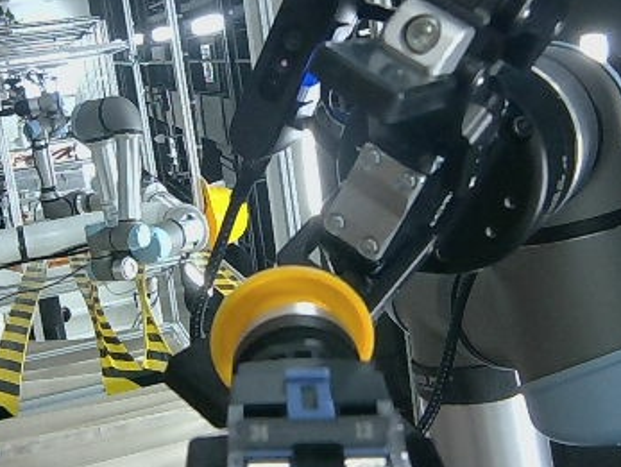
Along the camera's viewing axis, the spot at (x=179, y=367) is 244 mm out.
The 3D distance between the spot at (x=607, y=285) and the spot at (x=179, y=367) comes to 234 mm.
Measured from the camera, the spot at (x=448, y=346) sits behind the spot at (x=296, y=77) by 151 mm.
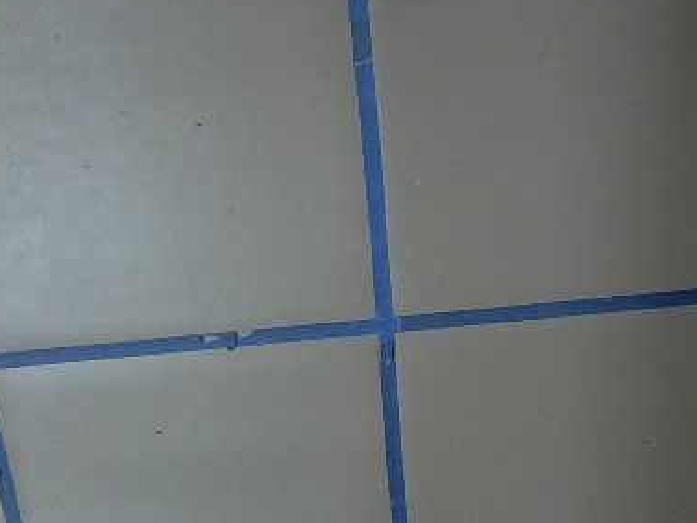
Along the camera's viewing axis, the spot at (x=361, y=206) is 489 mm out.
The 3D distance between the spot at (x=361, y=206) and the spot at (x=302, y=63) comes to 86 mm.
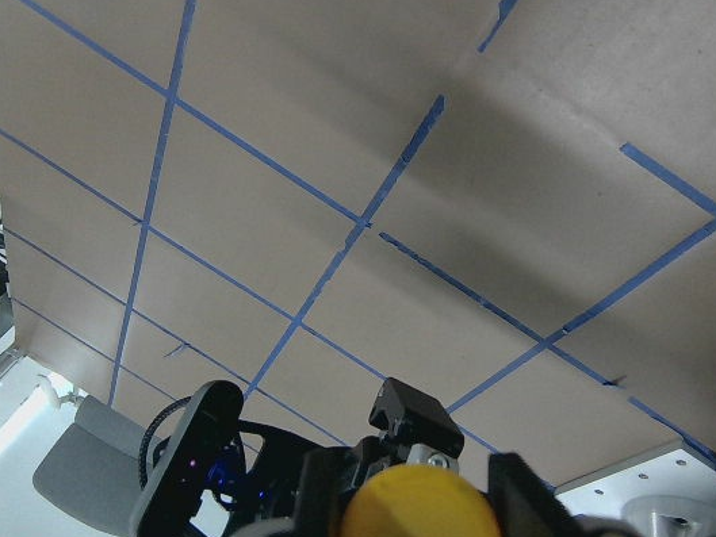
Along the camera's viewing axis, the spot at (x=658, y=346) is 617 mm out.
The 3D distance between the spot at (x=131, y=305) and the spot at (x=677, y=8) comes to 884 mm.
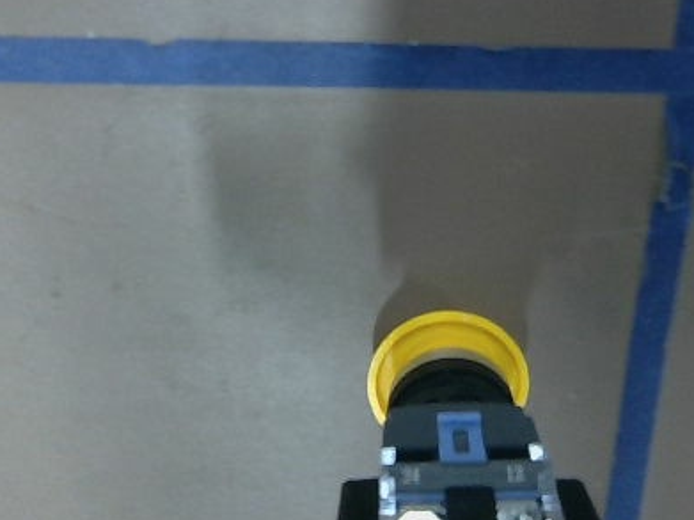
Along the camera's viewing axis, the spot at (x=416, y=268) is 197 mm out.
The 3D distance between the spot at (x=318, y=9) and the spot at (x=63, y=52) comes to 55 mm.
